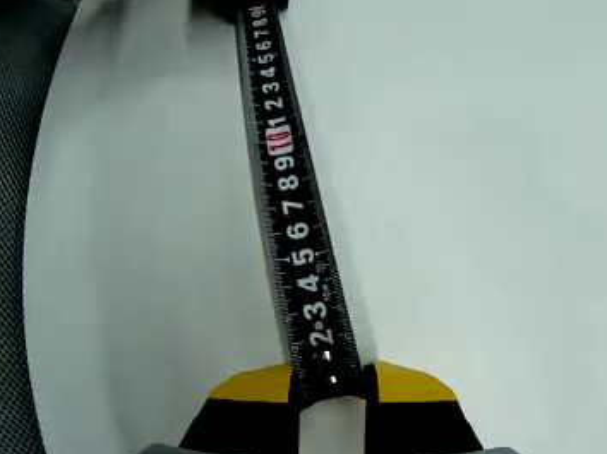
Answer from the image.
### Give me the width of the tape measure, please. Use a full sentence.
The physical width of the tape measure comes out to 2.1 cm.

### From the camera, how far is the tape measure? Use a full sentence.
The distance between the lens and the tape measure is 11.4 cm.

